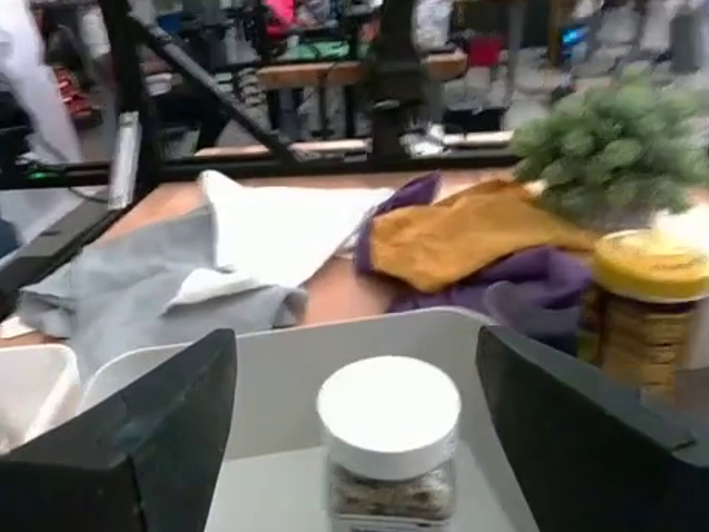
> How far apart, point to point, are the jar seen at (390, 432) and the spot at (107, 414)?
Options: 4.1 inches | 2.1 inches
4.1 inches
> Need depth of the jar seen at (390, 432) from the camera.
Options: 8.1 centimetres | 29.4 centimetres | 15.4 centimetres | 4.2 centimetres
15.4 centimetres
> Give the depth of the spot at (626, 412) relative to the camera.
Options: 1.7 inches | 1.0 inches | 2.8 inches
2.8 inches
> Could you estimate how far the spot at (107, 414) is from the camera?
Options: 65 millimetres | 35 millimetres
65 millimetres
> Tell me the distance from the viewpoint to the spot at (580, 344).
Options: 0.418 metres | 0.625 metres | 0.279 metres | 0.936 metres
0.279 metres
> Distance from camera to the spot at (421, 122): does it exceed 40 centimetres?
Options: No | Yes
Yes
